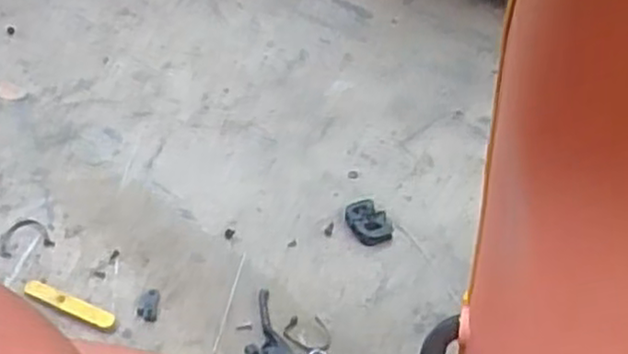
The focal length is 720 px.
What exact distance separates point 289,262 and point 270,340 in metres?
0.153

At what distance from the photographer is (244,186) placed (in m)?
1.245

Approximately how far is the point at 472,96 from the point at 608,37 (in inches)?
41.51

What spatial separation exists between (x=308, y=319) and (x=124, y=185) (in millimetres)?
401

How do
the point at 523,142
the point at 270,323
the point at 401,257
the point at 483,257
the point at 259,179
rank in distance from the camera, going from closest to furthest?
the point at 523,142, the point at 483,257, the point at 270,323, the point at 401,257, the point at 259,179

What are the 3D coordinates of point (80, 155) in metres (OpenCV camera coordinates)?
(-0.400, -0.037, 1.245)

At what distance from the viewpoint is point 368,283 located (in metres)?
1.094

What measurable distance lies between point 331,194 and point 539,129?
0.796 m

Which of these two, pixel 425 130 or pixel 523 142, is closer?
pixel 523 142

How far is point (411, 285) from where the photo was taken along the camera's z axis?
109.4 cm

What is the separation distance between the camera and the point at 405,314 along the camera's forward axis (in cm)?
105.4

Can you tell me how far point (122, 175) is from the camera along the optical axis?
1234 mm

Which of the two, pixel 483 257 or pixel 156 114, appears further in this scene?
pixel 156 114

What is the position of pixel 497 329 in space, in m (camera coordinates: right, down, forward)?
(0.129, 0.107, 0.509)

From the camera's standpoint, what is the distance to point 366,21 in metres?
1.685

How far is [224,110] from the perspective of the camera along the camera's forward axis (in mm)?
1407

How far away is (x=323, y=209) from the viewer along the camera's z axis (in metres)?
1.205

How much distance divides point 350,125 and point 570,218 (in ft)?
3.053

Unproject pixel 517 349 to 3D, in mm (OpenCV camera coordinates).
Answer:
(142, 121, 507)

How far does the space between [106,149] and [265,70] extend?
0.409 metres

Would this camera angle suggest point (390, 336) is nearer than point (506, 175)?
No

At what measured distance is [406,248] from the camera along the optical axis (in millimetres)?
1154

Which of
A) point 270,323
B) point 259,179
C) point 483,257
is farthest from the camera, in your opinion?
point 259,179
